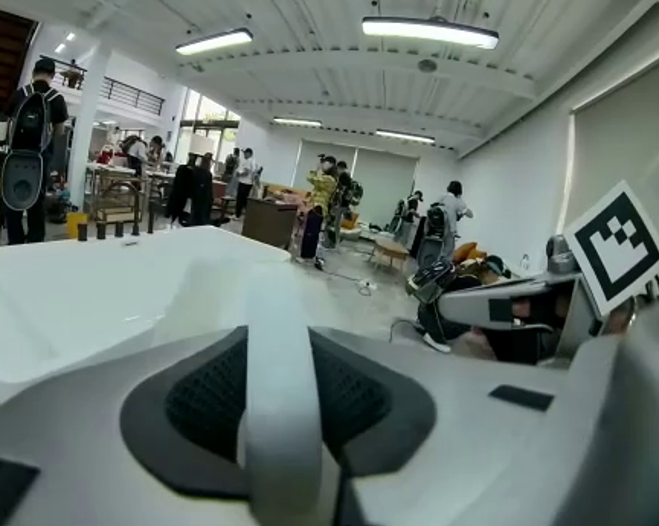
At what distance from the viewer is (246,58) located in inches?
89.61

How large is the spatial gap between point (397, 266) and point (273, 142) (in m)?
3.775

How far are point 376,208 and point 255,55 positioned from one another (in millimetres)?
4278

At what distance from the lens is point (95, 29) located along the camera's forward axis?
912 millimetres

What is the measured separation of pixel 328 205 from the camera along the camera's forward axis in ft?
9.561

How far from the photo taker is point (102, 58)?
125.7 cm

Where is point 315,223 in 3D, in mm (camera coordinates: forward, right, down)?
(2906, -174, -499)

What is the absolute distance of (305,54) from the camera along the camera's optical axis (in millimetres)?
2164

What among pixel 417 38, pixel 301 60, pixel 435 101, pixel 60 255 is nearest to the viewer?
pixel 60 255

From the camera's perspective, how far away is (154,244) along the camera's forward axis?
36.71 inches

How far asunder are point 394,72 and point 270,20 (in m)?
1.731

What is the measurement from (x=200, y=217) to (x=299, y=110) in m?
3.462

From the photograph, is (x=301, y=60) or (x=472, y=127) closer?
(x=301, y=60)

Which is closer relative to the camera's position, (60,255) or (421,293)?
(60,255)

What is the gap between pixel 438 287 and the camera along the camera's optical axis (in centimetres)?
179.8

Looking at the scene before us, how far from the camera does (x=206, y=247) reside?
44.68 inches

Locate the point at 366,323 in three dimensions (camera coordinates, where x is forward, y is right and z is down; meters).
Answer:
(2.048, 0.326, 0.524)
